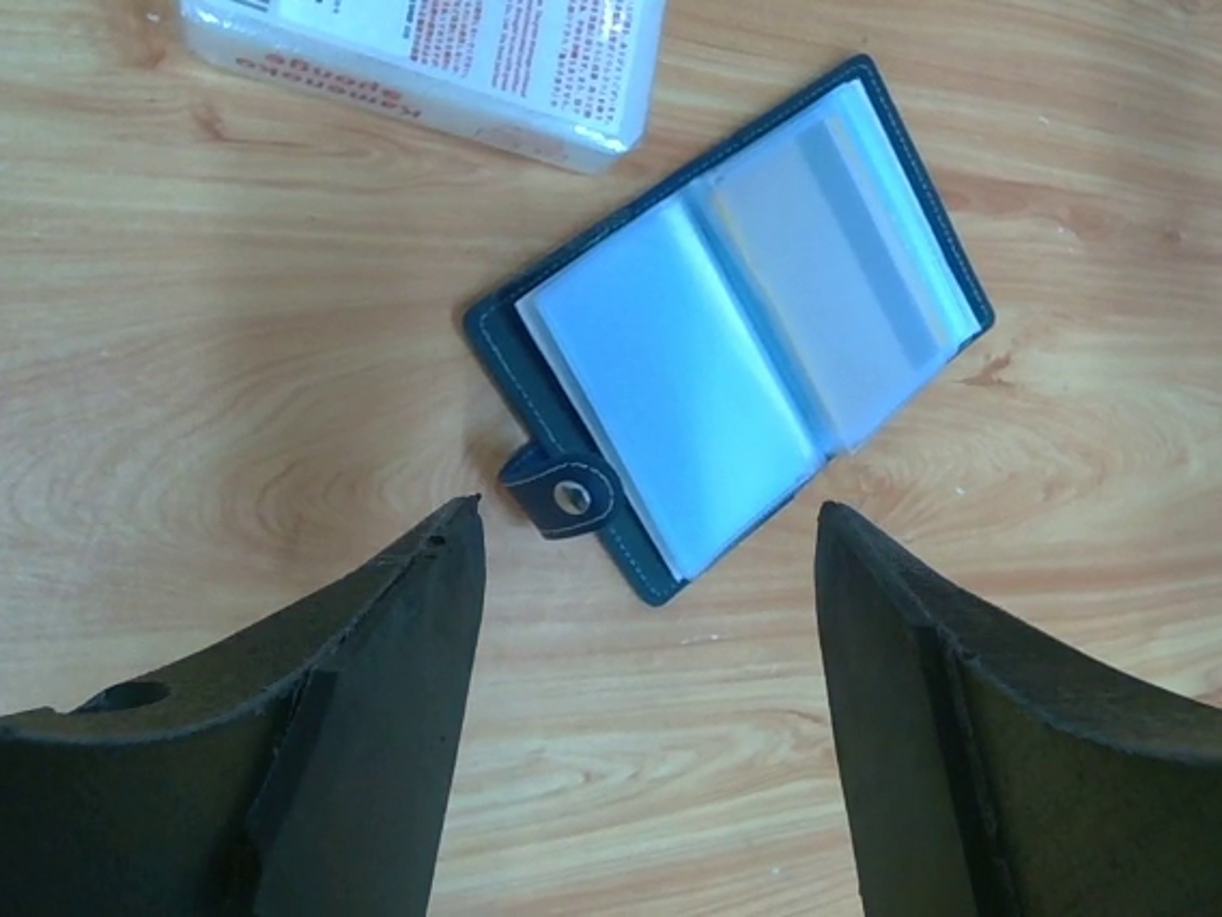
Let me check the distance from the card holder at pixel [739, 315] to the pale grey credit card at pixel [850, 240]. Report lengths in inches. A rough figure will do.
2
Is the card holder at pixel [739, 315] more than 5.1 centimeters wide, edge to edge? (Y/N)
Y
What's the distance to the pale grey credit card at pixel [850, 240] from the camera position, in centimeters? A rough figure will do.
29
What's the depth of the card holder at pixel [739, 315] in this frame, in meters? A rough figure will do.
0.28
